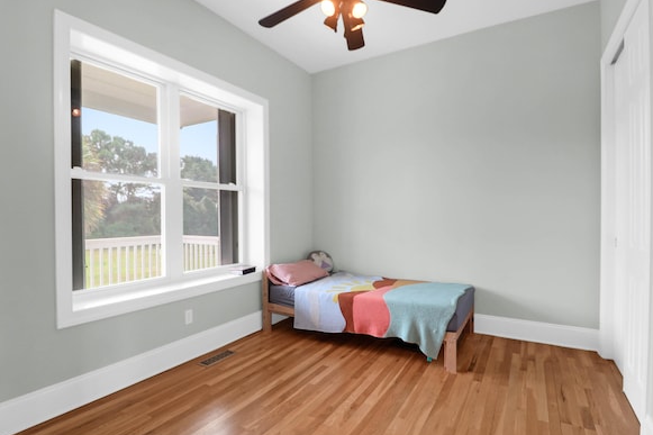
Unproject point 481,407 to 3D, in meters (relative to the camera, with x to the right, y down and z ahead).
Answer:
(0.92, 1.13, 2.04)

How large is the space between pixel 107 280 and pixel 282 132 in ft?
7.19

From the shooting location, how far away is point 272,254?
11.9 feet

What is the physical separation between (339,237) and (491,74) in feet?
7.44

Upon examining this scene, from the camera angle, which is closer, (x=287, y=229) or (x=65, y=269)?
(x=65, y=269)

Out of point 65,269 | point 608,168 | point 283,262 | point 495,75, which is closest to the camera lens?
point 65,269

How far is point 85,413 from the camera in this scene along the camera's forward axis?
2.04 meters

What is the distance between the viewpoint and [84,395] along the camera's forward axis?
84.0 inches

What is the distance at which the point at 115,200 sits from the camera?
8.50 ft

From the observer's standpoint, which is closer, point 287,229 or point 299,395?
point 299,395

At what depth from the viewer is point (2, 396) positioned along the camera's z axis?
1.82 meters

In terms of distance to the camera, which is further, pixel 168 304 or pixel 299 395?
pixel 168 304

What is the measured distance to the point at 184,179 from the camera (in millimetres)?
3042

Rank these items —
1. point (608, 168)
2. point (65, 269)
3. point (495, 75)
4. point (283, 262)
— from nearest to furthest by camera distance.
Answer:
point (65, 269) → point (608, 168) → point (495, 75) → point (283, 262)

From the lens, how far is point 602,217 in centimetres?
268

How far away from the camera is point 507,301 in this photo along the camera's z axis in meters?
3.14

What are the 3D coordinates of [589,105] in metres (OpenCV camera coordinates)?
(2.16, -0.92, 2.82)

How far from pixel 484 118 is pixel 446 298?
1738mm

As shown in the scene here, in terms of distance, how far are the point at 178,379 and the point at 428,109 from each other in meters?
3.24

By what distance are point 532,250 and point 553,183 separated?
602mm

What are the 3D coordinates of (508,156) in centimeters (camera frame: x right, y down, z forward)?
(166, -55, 314)

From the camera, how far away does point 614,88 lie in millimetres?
2577

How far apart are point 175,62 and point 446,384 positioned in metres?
3.05
